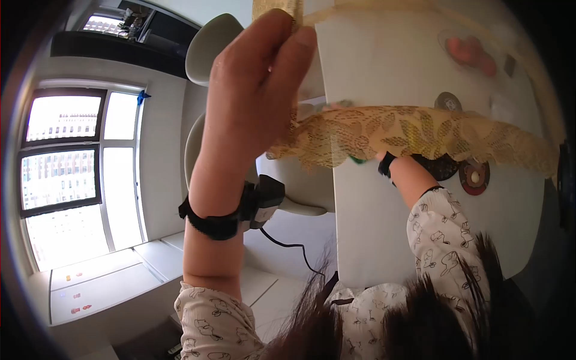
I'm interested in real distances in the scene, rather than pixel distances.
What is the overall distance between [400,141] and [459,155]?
0.055 metres

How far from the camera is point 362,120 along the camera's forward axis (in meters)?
0.110

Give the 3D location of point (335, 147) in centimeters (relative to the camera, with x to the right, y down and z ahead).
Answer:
(3.0, -2.6, 12.1)

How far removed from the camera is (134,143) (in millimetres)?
1325

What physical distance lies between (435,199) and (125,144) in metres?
2.411

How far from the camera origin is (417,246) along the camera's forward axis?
205 mm

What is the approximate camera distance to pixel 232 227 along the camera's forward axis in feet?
0.575

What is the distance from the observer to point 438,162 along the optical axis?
34.7 centimetres

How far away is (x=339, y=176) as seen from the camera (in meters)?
0.455

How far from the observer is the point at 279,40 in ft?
0.270

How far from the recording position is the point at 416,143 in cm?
10.6

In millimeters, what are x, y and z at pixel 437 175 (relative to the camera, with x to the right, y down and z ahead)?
(361, -26, 348)

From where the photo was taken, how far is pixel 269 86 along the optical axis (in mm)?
91

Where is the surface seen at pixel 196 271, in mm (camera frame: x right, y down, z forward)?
(-123, 112, 198)
